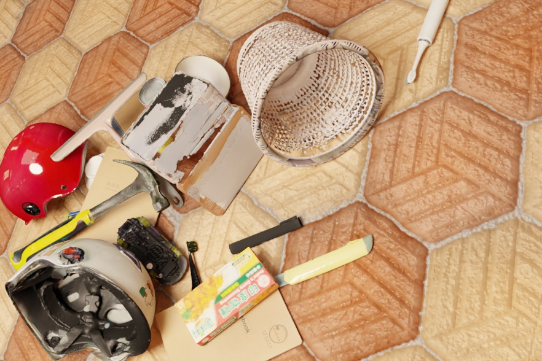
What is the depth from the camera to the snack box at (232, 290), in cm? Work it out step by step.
Edge pixels: (187, 329), (265, 268)
True size across the view ≈ 15.8 cm
Size in pixels = √((265 − 187)² + (329 − 268)²) = 99 px
Focal length ≈ 560 px
Distance from the camera = focal length × true size / size in pixels = 560 × 15.8 / 99 = 89.4 cm
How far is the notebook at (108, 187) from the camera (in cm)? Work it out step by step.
Edge pixels: (113, 147), (113, 242)
True size across the view ≈ 18.6 cm
Size in pixels = 242 − 147 = 95 px
Distance from the camera = focal length × true size / size in pixels = 560 × 18.6 / 95 = 109.6 cm
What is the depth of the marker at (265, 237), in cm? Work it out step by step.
Edge pixels: (230, 251), (301, 220)
True size across the view ≈ 13.0 cm
Size in pixels = √((301 − 230)² + (251 − 220)²) = 77 px
Distance from the camera = focal length × true size / size in pixels = 560 × 13.0 / 77 = 94.5 cm
